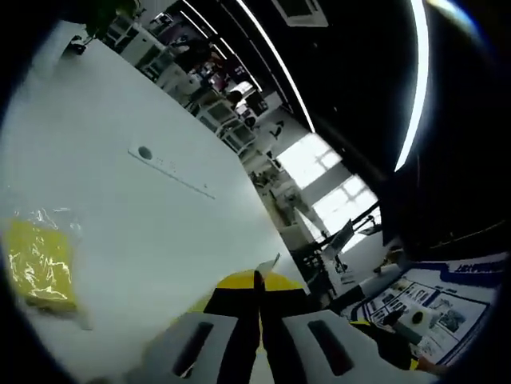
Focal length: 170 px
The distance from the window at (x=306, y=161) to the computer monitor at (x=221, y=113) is 379.2 centimetres.
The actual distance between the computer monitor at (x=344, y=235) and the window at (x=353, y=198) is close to 429.3 centimetres.
